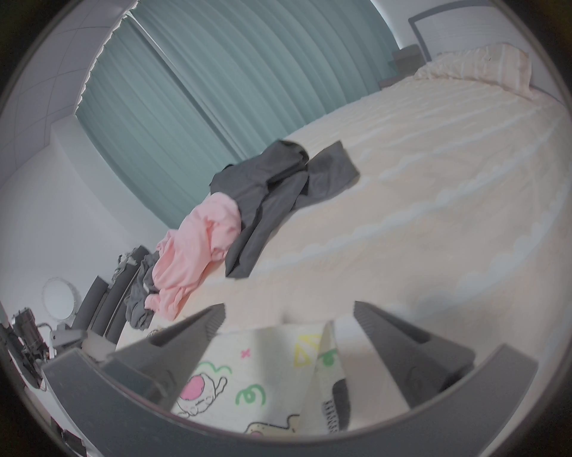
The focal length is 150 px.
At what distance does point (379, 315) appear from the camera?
0.217ft

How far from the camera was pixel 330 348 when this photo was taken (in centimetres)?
8.4

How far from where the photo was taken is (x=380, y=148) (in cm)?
20.6

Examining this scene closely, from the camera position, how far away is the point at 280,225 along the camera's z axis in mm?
219

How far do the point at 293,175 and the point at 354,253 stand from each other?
0.179 meters

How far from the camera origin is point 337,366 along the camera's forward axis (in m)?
0.073

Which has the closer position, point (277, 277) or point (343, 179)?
point (277, 277)

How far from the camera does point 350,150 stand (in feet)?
0.850

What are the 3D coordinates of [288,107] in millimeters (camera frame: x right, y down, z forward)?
(26, -986, 1050)

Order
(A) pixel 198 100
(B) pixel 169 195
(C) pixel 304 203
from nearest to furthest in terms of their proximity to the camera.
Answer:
(C) pixel 304 203 → (A) pixel 198 100 → (B) pixel 169 195

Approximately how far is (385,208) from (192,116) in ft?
5.426

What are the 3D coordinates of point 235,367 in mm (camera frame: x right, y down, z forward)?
(-44, 121, 103)

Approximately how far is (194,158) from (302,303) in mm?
1712

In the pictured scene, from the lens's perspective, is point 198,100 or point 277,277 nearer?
point 277,277

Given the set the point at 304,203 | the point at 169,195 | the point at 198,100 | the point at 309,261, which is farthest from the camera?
the point at 169,195

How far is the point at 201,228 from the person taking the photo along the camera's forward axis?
0.219 metres

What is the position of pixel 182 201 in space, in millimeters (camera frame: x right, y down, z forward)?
(-1270, -342, 1666)

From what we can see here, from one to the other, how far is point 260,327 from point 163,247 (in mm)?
325

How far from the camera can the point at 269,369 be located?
0.092 m

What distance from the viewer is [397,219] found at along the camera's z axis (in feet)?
0.387

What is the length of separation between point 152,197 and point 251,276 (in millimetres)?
2265

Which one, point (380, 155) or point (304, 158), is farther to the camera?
point (304, 158)

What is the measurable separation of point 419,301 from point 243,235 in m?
0.202
